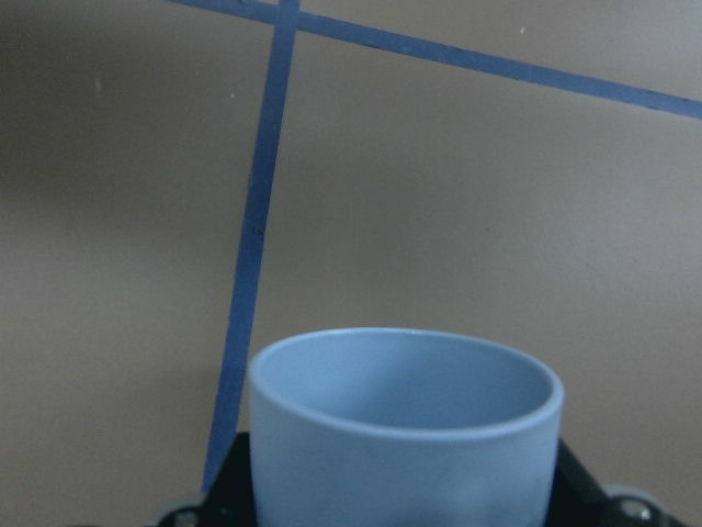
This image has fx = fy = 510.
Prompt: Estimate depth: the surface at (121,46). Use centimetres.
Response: about 21.7 centimetres

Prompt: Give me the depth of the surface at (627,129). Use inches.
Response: about 10.1 inches

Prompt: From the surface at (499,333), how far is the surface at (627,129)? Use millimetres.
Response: about 127 millimetres

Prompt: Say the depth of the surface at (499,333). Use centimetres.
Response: about 23.1 centimetres

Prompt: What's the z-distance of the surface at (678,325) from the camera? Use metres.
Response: about 0.248 metres

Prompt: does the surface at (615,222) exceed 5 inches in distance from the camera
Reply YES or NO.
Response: YES

